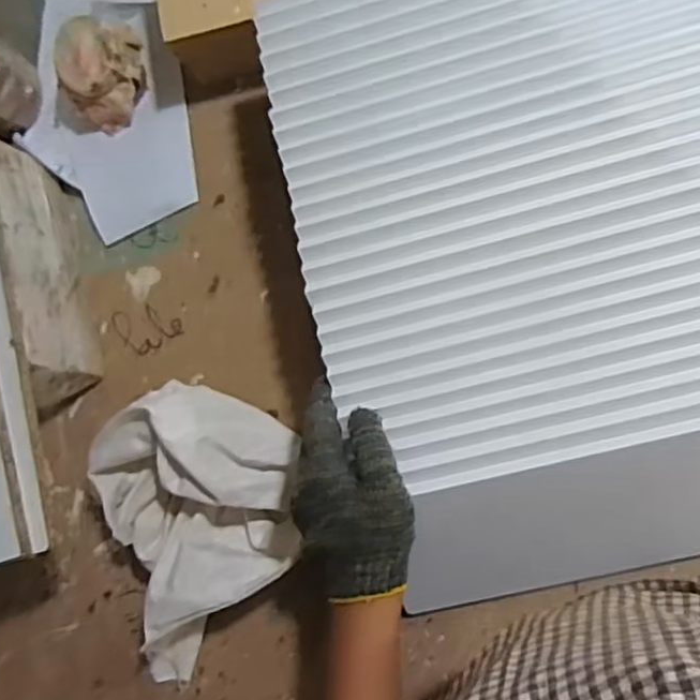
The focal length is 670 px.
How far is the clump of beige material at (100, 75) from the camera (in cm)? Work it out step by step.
Edges: (98, 19), (98, 131)
Real span ≈ 10.8 cm
Span in the image = 131 - 19 = 112 px
Distance from the camera = focal length · real span / span in the image = 670 · 10.8 / 112 = 64.6 cm
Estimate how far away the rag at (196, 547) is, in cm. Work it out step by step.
Edges: (184, 382), (184, 681)
Real span ≈ 25.6 cm
Span in the image = 681 - 382 = 299 px
Distance from the camera = focal length · real span / span in the image = 670 · 25.6 / 299 = 57.4 cm
